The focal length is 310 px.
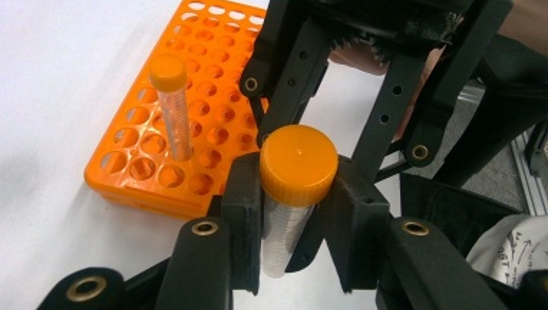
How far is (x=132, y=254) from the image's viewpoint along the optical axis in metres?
0.24

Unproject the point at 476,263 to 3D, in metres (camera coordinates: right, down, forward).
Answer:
(0.236, 0.126, 0.368)

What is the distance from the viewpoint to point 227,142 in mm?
249

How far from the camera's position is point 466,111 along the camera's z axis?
1348 mm

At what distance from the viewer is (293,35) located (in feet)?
0.42

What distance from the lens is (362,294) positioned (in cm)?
25.3

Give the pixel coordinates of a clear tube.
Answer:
(283,228)

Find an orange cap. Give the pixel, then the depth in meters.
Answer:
[299, 162], 0.085 meters

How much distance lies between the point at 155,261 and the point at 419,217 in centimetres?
33.1

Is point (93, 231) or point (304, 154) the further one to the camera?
point (93, 231)

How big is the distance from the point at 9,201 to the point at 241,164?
0.841ft

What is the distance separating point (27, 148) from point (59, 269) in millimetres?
118

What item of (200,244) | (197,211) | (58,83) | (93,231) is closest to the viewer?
(200,244)

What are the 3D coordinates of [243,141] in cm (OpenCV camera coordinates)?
(-2.6, -1.1, 25.9)

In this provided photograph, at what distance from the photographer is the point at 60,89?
30.7 cm

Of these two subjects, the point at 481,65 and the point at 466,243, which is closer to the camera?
the point at 481,65

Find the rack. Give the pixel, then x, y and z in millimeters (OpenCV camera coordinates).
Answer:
(147, 174), at (-96, 15, 230)

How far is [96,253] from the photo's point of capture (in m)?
0.24

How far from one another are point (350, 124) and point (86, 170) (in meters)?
0.26

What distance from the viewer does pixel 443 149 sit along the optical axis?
1221 millimetres
